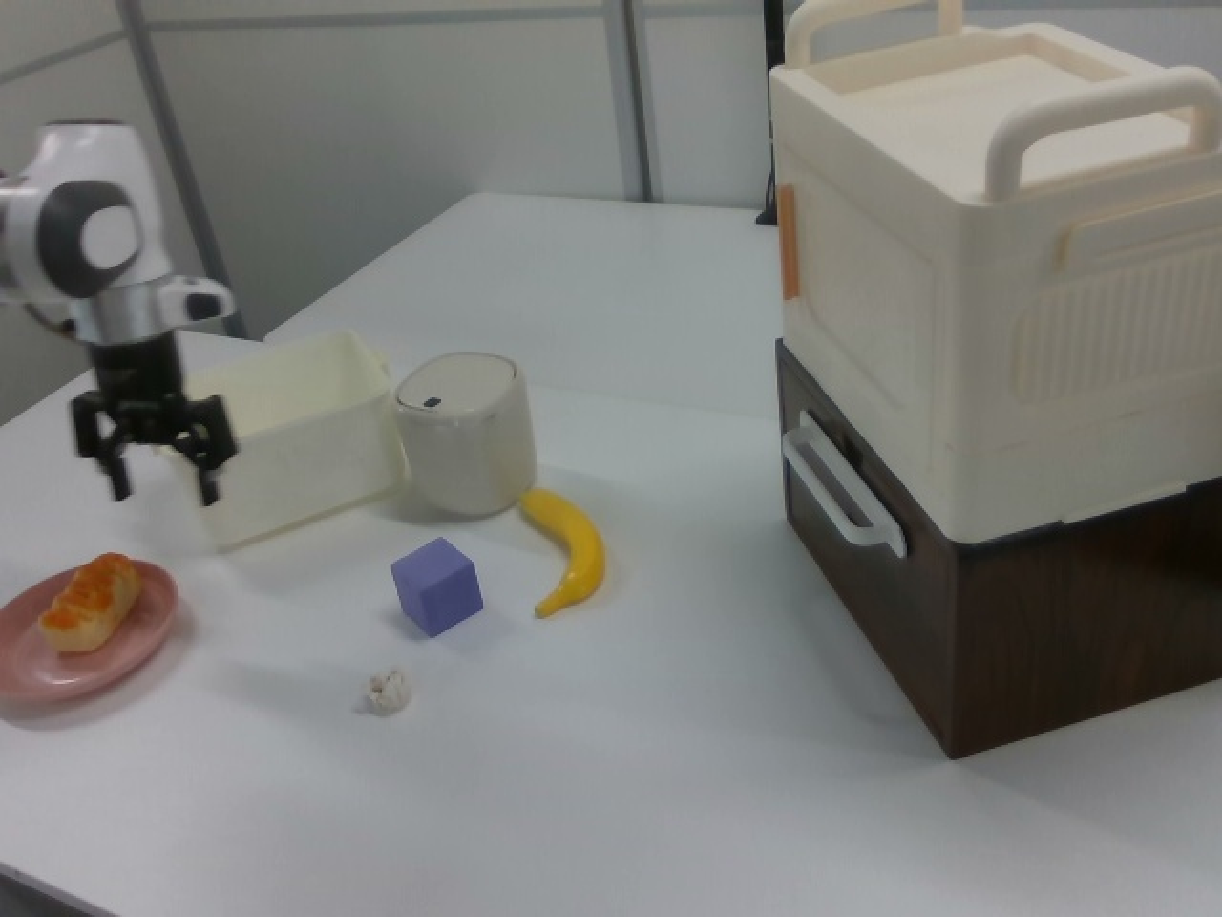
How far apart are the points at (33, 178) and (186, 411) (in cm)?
24.3
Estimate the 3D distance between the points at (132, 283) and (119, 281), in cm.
1.2
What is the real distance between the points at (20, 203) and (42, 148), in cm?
7.6
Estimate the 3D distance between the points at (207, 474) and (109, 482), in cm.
10.7
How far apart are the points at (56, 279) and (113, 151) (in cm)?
13.0
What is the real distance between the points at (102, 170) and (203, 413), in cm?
22.3
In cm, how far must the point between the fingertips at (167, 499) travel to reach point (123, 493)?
4.4
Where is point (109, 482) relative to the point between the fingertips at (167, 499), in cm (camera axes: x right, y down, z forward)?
-5.4, -1.6, -0.2
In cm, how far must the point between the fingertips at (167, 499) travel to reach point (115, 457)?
6.1
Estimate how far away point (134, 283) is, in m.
0.982
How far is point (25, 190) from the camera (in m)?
0.874
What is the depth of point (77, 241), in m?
0.877
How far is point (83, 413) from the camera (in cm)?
106.6
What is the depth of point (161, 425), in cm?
104.5
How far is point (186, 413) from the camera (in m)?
1.050
